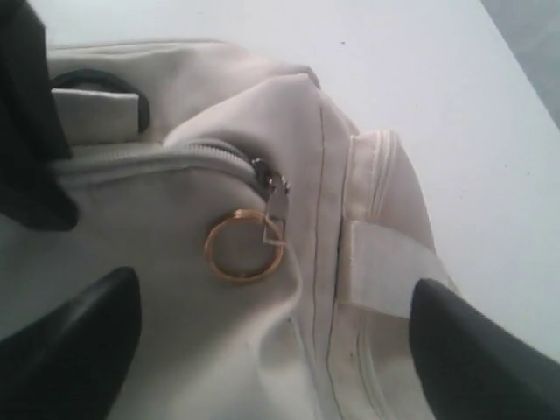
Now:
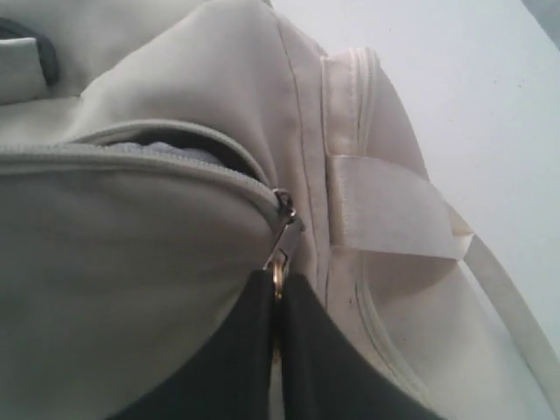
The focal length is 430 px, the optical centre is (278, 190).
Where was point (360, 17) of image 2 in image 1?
[392, 98]
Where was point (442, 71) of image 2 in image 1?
[459, 155]
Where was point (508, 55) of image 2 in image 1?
[521, 150]
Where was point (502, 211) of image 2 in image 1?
[500, 291]
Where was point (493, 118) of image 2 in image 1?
[501, 205]
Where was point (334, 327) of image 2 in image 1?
on the gripper
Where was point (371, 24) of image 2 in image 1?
[401, 104]
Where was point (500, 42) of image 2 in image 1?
[515, 138]
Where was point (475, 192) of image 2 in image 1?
[478, 269]
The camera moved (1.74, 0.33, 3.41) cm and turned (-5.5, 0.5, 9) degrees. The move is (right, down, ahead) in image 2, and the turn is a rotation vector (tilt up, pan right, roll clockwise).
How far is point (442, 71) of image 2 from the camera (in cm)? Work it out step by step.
In image 1: (459, 155)
Lens distortion: small
With the camera's turn undone = (459, 155) rotated by (5.5, -0.5, -9) degrees = (446, 85)
Shift in y = 85 - 71 = 14 px
Pixels from centre = 85 - 190 = -105 px
Depth = (focal length * move down - pixels from centre * move ahead) / shift = (430 * 0.33 - (-105) * 3.41) / 14 = (141.9 - (-358.05)) / 14 = 499.95 / 14 = 35.7 cm
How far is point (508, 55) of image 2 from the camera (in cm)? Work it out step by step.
In image 1: (521, 150)
Lens distortion: small
With the camera's turn undone = (521, 150) rotated by (5.5, -0.5, -9) degrees = (508, 70)
Shift in y = 70 - 55 = 15 px
Pixels from centre = 70 - 190 = -120 px
Depth = (focal length * move down - pixels from centre * move ahead) / shift = (430 * 0.33 - (-120) * 3.41) / 15 = (141.9 - (-409.2)) / 15 = 551.1 / 15 = 36.7 cm
